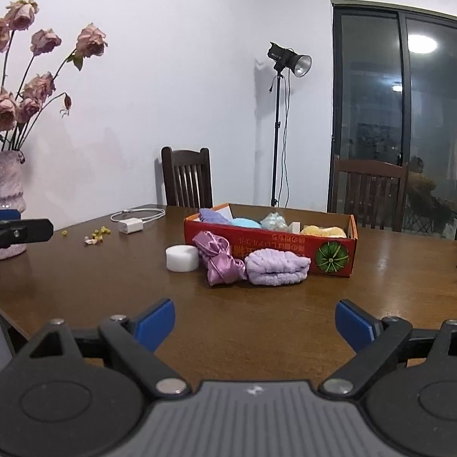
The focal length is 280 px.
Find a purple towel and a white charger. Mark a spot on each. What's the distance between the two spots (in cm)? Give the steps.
Purple towel: at (278, 261), depth ≈ 43.8 cm
White charger: at (131, 225), depth ≈ 68.3 cm
Difference across the image ≈ 36.3 cm
Depth difference = 68.3 - 43.8 = 24.5 cm
Distance = √(difference across the image² + depth difference²) = √(36.3² + 24.5²) = 43.8 cm
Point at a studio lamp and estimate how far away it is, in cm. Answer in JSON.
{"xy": [290, 61], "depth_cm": 169.0}
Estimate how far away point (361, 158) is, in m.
2.102
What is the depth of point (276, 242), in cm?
49.6
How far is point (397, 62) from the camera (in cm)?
176.5
